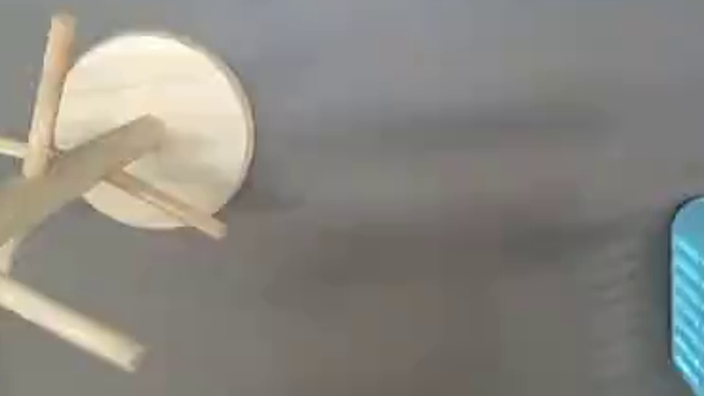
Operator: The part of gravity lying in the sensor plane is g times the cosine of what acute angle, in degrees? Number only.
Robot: 76
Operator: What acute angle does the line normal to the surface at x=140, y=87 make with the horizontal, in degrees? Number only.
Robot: 90
